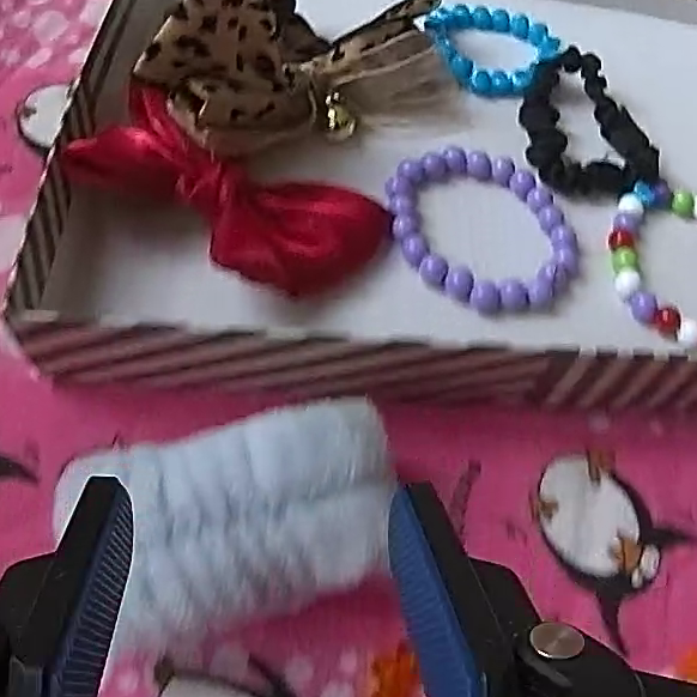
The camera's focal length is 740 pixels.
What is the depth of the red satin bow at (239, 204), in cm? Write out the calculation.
True size ≈ 9.6 cm
Edges: (101, 132), (360, 267)
Size in the image = √((360 − 101)² + (267 − 132)²) = 292 px
Distance = focal length × true size / size in the image = 740 × 9.6 / 292 = 24.3 cm
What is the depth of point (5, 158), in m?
0.268
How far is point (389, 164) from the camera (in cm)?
25.9
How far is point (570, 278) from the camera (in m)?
0.230
